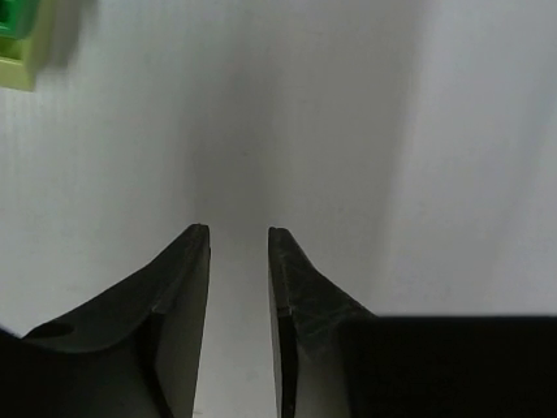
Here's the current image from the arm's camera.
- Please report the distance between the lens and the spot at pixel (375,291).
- 23.2 centimeters
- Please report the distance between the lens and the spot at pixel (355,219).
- 21.4 centimeters
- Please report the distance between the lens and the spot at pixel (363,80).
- 19.0 centimeters
